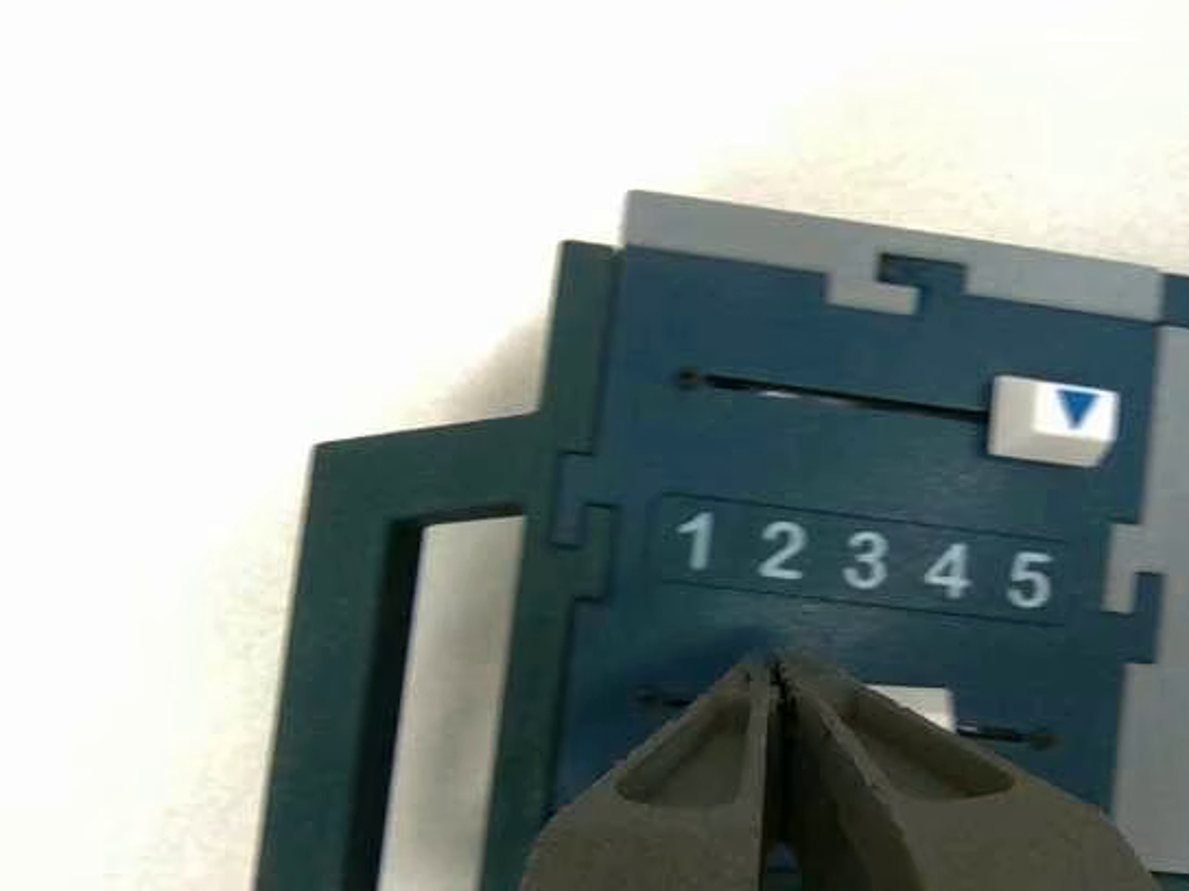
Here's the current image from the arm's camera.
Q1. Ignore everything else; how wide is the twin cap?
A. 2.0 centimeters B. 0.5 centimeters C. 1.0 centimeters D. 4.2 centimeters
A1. A

